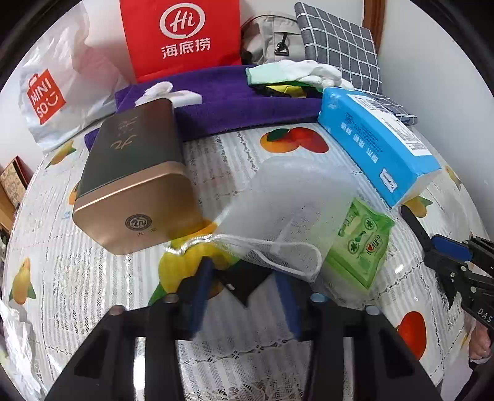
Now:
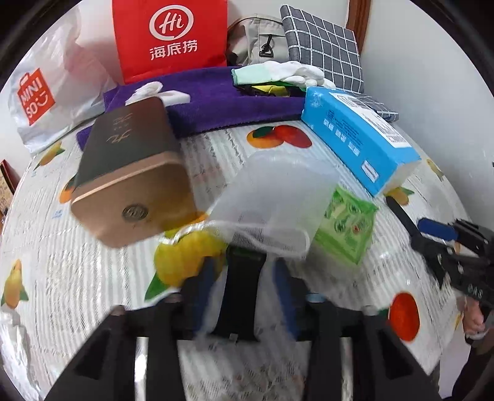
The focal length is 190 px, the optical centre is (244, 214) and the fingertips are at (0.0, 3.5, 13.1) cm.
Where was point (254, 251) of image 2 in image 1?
[263, 266]
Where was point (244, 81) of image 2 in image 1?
[259, 80]
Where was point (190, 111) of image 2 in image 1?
[201, 112]
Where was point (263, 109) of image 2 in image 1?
[278, 110]
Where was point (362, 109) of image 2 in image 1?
[381, 112]
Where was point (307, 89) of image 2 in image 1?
[324, 90]
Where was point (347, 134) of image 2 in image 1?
[365, 139]
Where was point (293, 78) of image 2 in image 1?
[309, 78]
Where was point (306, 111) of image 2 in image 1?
[323, 113]
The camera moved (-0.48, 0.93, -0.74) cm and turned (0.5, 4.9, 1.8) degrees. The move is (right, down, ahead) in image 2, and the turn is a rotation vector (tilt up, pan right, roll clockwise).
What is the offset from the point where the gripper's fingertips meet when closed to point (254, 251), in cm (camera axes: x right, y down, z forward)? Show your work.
In image 1: (263, 266)
Lens distortion: small
Corrected for the turn = (263, 266) rotated by (-0.5, -4.9, -1.8) degrees = (248, 267)
Disparity in y = 267 - 251 = 16 px
Pixels from centre = 267 - 214 = 53 px
Depth = (focal length · move down - pixels from centre · move ahead) / disparity = (190 · 0.93 - 53 · (-0.74)) / 16 = (176.7 - (-39.22)) / 16 = 215.92 / 16 = 13.5 cm
Right of the camera = (x - centre x) · depth / focal length = (254 - 244) · 13.5 / 190 = 0.7 cm
Down from the camera = (y - centre y) · depth / focal length = (251 - 214) · 13.5 / 190 = 2.6 cm
From the fingertips = (right, down, depth) - fingertips = (0.7, 2.6, 13.5) - (0.0, 3.5, 13.1) = (0.7, -0.9, 0.4) cm
Between the fingers? maybe
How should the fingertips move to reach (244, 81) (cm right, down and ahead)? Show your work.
In image 1: (259, 80)
Lens distortion: too large to triangulate
Depth ≈ 23.8 cm
Right of the camera ≈ 0.1 cm
Down from the camera ≈ -20.3 cm
From the fingertips = (right, down, depth) - fingertips = (0.1, -20.3, 23.8) - (0.0, 3.5, 13.1) = (0.1, -23.8, 10.7) cm
Between the fingers? no
